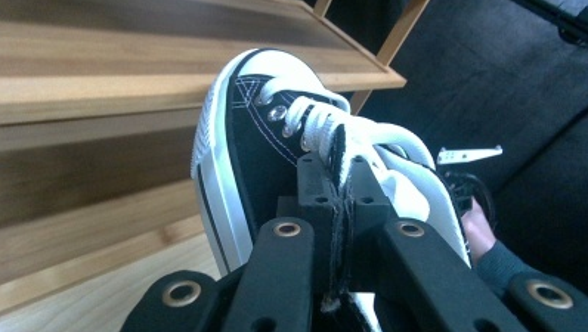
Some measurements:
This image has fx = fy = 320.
Need depth of pixel (99, 257) from the camera. Report lengths in mm.
289 millimetres.
Which is at a greater distance from the camera, pixel (287, 244) or pixel (5, 127)?
Pixel (5, 127).
So which is further, pixel (526, 188) or pixel (350, 213)?
Pixel (526, 188).
For this image, is the camera closer to pixel (167, 145) or not, when compared with pixel (384, 18)? Return a boolean.
True
Distance from pixel (5, 127) to pixel (167, 145) in mm?
165 millimetres.
